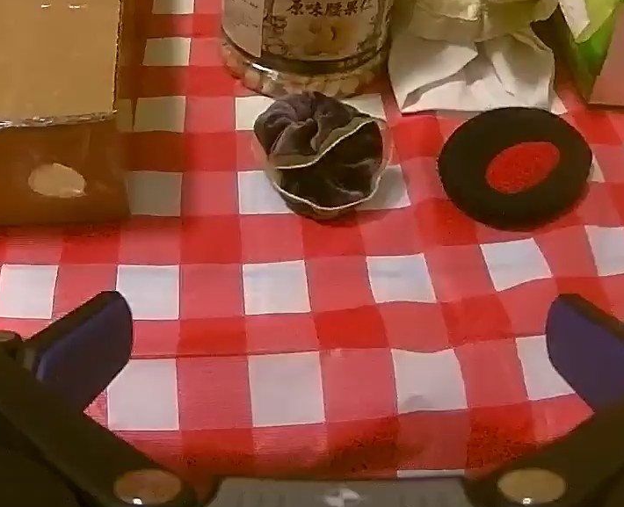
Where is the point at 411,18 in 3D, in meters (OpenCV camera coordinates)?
(0.054, -0.127, 0.337)

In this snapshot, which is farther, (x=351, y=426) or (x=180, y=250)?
(x=180, y=250)

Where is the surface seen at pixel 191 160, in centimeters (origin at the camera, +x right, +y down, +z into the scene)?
(-6.1, -4.6, 32.3)

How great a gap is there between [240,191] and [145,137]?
61 mm

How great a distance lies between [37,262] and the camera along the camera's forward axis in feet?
0.910

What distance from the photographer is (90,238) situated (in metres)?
0.289

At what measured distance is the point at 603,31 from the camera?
317 millimetres

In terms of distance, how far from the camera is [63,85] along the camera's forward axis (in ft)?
1.123

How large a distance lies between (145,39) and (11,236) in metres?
0.158

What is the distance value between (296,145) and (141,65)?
5.26 inches

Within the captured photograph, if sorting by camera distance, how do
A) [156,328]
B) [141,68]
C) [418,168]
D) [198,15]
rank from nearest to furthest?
[156,328] → [418,168] → [141,68] → [198,15]

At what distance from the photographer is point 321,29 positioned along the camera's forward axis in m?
0.317

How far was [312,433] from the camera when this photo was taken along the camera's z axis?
243mm

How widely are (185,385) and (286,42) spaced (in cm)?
18.0

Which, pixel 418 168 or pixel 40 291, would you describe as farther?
pixel 418 168

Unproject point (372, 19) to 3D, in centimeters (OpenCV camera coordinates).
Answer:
(3.1, -12.1, 32.5)

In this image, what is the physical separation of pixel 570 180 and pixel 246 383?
0.186 metres

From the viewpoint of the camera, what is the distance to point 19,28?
0.369 m

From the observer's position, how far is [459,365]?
0.856ft

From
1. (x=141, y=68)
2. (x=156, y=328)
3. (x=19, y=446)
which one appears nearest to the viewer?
(x=19, y=446)

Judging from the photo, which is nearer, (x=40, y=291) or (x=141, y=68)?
(x=40, y=291)

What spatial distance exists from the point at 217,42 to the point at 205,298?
0.586ft

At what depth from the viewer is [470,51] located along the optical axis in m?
0.348
